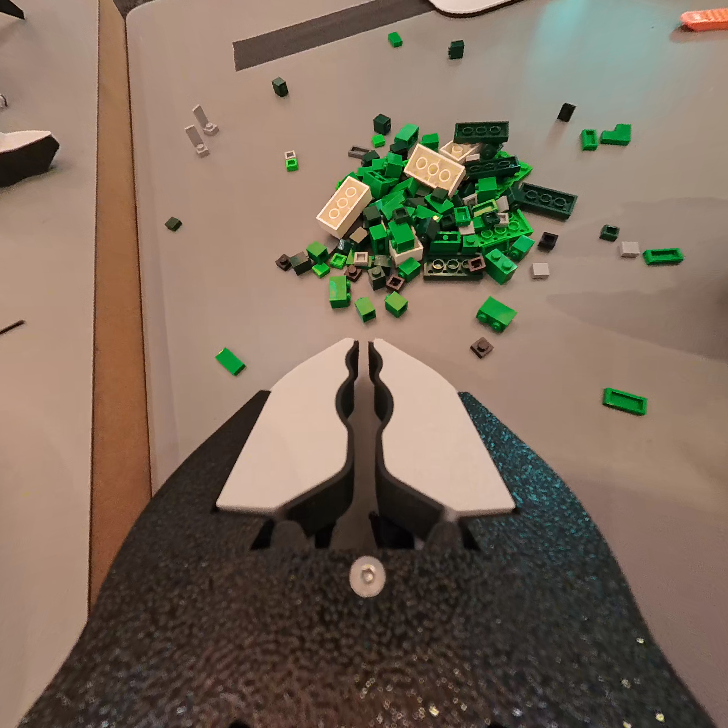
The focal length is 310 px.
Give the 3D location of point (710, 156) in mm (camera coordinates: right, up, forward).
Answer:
(210, 126, 185)

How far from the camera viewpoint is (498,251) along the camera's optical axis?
0.16 meters

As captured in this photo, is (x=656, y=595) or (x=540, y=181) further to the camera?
(x=540, y=181)

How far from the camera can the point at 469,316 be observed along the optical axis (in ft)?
0.54

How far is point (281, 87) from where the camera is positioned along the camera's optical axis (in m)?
0.24

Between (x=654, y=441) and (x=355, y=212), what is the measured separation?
185 mm

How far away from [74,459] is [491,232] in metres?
0.23

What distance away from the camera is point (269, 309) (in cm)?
17.7

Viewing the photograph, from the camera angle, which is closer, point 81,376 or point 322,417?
point 322,417

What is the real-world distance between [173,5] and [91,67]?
0.593 feet

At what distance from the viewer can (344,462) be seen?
0.07m

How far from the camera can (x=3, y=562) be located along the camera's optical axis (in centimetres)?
11.1

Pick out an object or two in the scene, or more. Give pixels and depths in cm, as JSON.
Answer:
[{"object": "grey table", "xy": [236, 275], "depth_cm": 18.8}, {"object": "green plate", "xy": [624, 401], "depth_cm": 13.8}, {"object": "raised wood-edged table", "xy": [114, 236], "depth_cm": 18.4}, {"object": "green tile", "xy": [230, 361], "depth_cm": 16.3}]

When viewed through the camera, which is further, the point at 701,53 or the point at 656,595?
the point at 701,53

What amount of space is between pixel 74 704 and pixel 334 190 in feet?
0.77

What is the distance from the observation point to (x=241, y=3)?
0.32 meters

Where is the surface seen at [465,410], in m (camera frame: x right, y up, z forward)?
(0.030, -0.014, 0.089)

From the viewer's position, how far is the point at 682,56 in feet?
0.72
